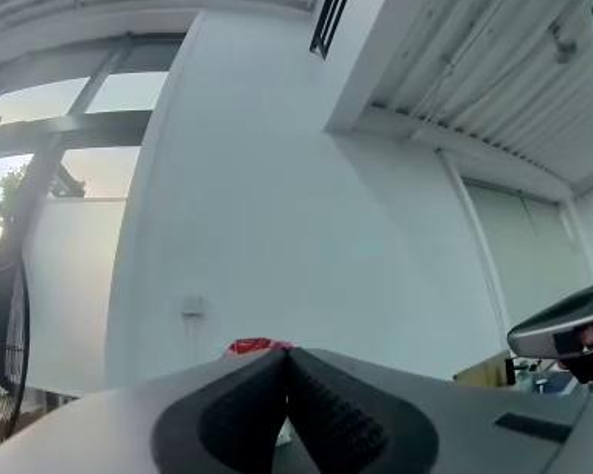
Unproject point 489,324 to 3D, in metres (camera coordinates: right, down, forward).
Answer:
(1.389, 0.623, 1.382)

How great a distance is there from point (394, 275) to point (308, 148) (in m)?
0.962

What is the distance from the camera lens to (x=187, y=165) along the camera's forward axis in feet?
3.998

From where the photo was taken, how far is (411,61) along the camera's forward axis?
4.619 feet

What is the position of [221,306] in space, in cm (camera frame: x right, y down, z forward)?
(-33.4, 31.8, 99.9)

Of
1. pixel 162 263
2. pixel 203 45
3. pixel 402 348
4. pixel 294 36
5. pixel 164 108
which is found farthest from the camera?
pixel 294 36

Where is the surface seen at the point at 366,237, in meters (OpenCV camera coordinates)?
(0.408, 0.000, 1.344)

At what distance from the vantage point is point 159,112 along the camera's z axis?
1.318 meters

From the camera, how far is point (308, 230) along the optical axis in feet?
4.131

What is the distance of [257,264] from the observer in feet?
3.659

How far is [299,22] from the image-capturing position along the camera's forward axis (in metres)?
2.397

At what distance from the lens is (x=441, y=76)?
1.480m

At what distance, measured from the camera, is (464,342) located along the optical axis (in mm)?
1264

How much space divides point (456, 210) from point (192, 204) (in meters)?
1.930

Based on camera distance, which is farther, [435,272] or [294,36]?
[294,36]

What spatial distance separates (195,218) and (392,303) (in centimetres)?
114.7

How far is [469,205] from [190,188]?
6.917 ft

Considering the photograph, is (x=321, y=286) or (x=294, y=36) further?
(x=294, y=36)

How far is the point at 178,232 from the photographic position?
1.067 m

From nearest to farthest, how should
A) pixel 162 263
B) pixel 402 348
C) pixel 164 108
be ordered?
1. pixel 162 263
2. pixel 402 348
3. pixel 164 108

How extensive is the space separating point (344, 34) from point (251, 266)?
1.561m

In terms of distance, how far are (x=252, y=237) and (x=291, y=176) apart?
45.9cm

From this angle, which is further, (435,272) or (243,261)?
(435,272)
